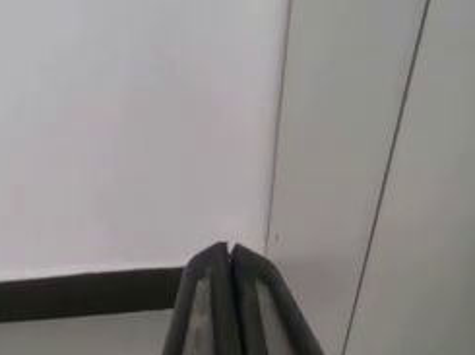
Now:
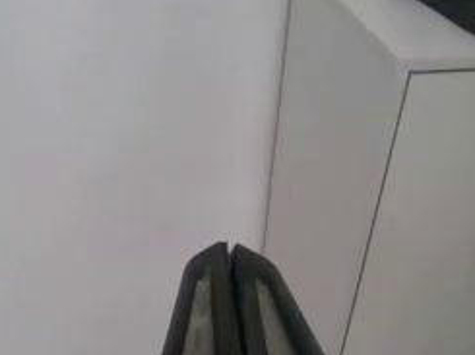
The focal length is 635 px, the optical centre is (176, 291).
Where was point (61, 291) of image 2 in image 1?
[28, 91]
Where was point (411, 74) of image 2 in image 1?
out of view
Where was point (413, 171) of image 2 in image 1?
out of view
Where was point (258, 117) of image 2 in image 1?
out of view
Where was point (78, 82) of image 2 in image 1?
out of view
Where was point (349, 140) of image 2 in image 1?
out of view
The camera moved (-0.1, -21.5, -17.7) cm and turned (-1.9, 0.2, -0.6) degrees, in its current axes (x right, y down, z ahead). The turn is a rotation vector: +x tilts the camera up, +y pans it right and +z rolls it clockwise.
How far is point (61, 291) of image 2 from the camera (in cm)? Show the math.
Same point in image 1: (28, 91)
Lens distortion: small
With the camera's turn undone = (28, 91) rotated by (1.9, -0.2, 0.6) degrees = (26, 66)
Shift in y = 66 − 291 = -225 px
Pixels from centre = 66 − 291 = -225 px
Depth = (focal length × move down − pixels from centre × move ahead) ÷ shift = (635 × (-21.5) − (-225) × (-17.7)) ÷ (-225) = (-13652.5 − 3982.5) ÷ (-225) = -17635 ÷ (-225) = 78.4 cm
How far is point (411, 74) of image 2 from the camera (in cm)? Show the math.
Same point in image 1: out of view, so can't triangulate
Depth by eye ≈ 38.2 cm
